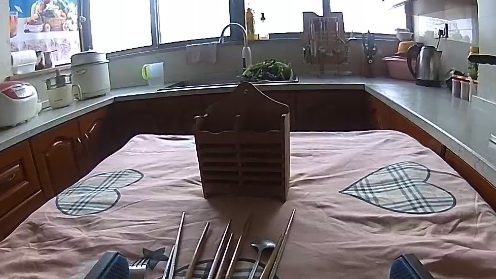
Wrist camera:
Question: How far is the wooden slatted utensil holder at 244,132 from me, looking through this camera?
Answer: Approx. 47.5 cm.

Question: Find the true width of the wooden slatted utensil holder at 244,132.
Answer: Approx. 15.0 cm.

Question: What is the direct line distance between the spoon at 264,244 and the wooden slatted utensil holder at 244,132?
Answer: Approx. 17.8 cm.

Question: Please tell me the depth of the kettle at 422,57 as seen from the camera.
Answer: Approx. 144.2 cm.

